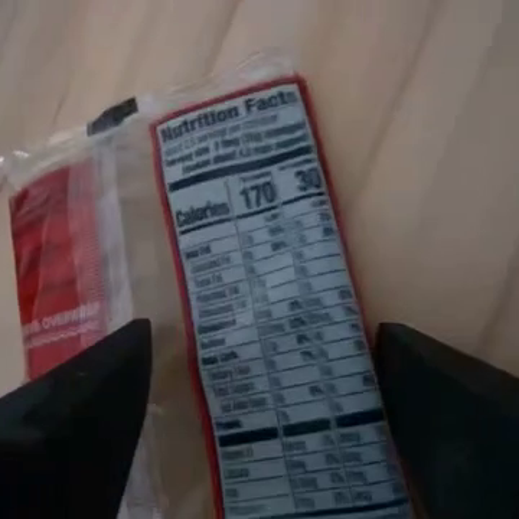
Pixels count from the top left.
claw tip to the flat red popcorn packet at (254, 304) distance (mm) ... 10
